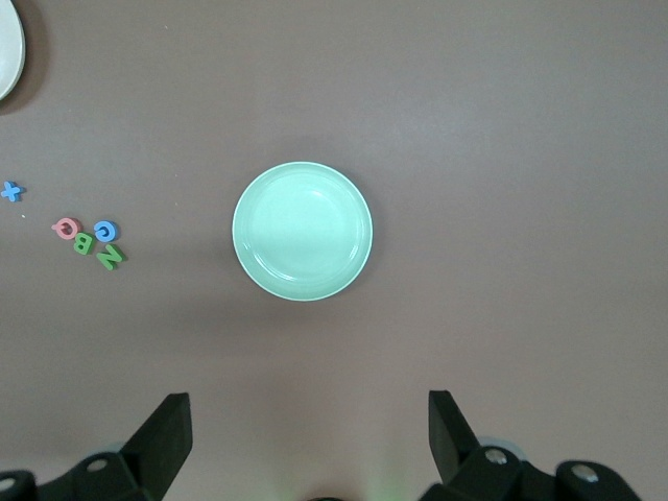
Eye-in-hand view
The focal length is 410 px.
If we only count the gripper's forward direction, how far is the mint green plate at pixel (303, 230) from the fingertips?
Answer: ~436mm
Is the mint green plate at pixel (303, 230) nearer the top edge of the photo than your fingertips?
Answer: Yes
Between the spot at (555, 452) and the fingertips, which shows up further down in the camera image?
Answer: The spot at (555, 452)
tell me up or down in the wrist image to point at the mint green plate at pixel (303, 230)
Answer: Up
